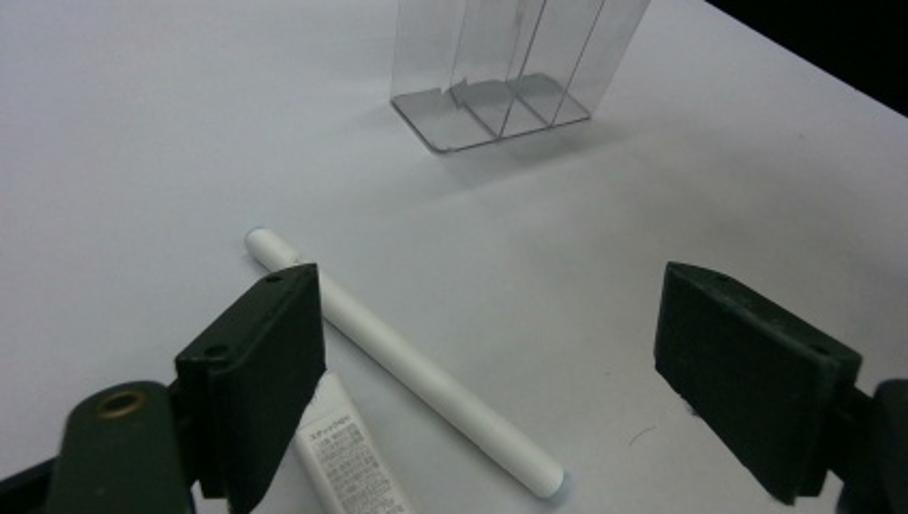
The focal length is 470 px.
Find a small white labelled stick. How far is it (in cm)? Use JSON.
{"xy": [347, 455], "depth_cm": 12.6}
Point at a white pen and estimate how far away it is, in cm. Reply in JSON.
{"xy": [397, 358], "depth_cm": 16.1}
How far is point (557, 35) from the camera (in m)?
0.233
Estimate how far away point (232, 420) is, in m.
0.064
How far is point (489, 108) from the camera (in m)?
0.246
